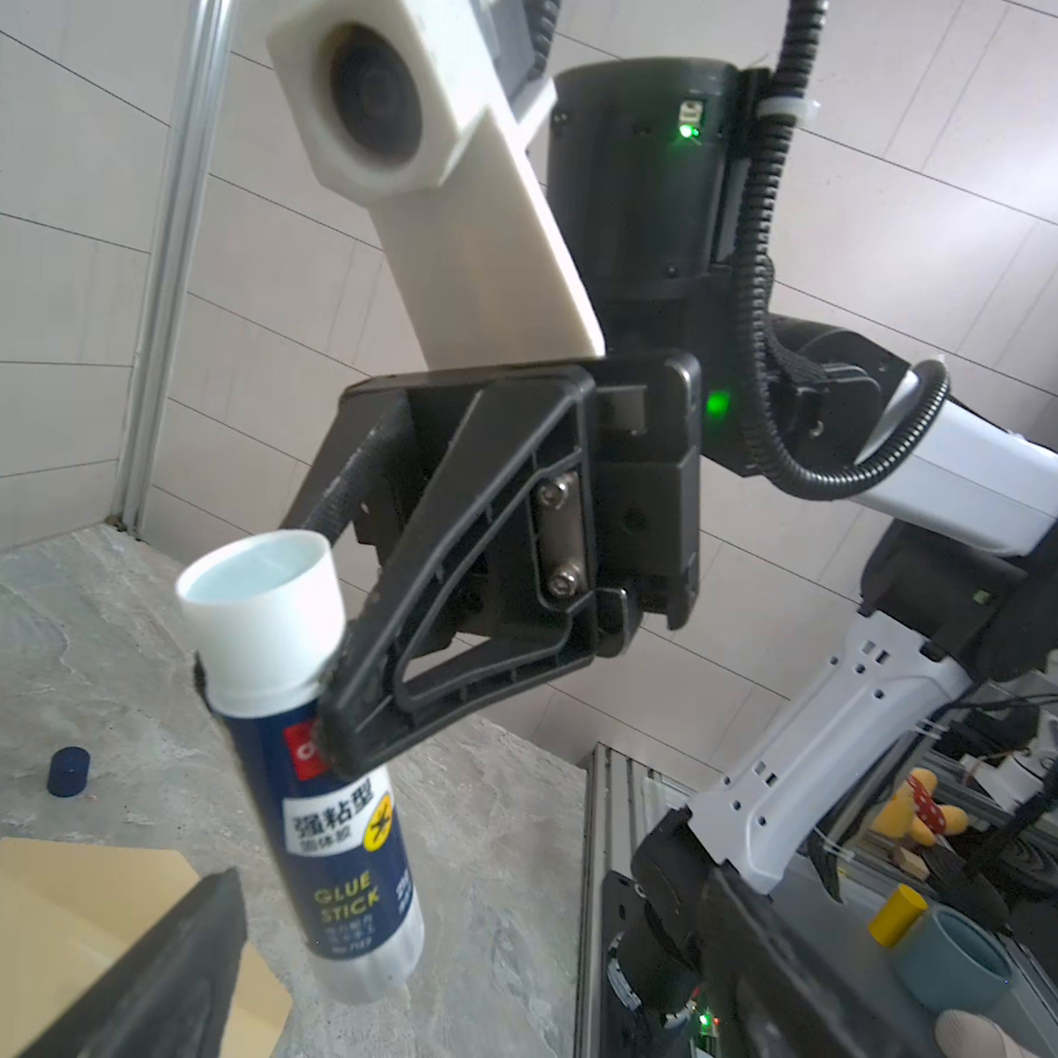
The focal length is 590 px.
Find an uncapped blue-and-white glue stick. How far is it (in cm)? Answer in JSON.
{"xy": [320, 787], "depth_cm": 9.9}
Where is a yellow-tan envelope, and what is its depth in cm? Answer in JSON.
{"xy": [18, 924], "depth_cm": 36.4}
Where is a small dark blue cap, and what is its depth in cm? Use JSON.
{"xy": [69, 772], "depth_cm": 44.0}
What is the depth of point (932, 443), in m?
0.267
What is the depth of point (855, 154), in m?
0.575
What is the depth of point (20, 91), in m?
0.528
